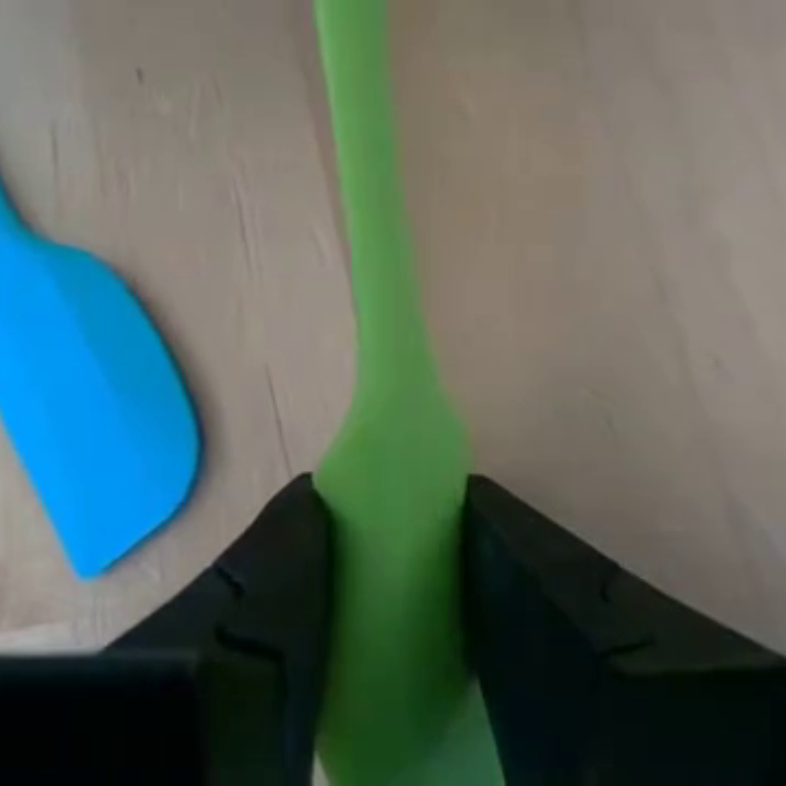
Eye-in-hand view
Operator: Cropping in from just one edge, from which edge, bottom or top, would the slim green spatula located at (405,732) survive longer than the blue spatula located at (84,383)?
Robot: top
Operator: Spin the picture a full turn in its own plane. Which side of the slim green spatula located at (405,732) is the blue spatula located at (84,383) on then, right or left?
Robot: left
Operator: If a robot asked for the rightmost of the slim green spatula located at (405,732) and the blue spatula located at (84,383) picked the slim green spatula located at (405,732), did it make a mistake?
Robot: no
